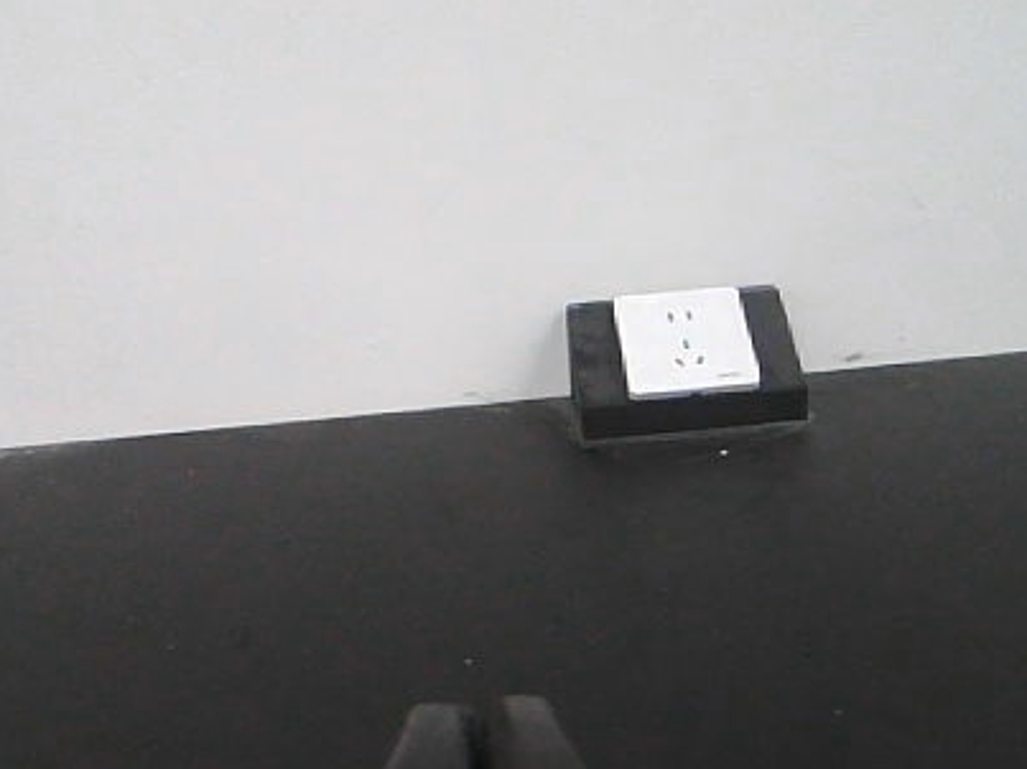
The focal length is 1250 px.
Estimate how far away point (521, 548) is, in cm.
67.7
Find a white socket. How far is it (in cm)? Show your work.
Location: (686, 345)
Opposite edges: (620, 349), (749, 336)
Span in pixels = sqrt((749 - 620)^2 + (349 - 336)^2) = 130 px
Physical span ≈ 8.5 cm
Distance = focal length * physical span / span in pixels = 1250 * 8.5 / 130 = 81.7 cm
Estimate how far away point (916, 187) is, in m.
0.84
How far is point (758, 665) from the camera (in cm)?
55.2
